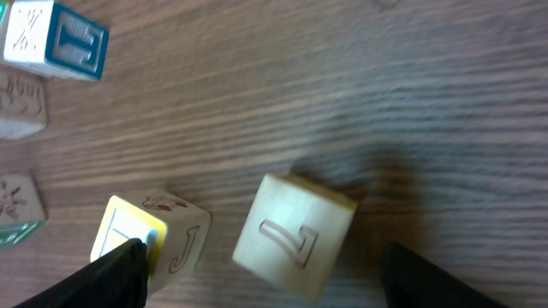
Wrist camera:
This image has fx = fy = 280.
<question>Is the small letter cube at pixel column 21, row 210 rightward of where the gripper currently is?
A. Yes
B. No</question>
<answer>B</answer>
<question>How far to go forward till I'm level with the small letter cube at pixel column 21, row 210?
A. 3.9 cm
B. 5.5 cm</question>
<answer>B</answer>
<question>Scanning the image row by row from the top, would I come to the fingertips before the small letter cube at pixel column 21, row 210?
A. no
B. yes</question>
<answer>A</answer>
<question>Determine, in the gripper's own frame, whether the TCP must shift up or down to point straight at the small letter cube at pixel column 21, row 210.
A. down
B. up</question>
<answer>A</answer>
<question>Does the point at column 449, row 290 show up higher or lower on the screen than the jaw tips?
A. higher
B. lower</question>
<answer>B</answer>
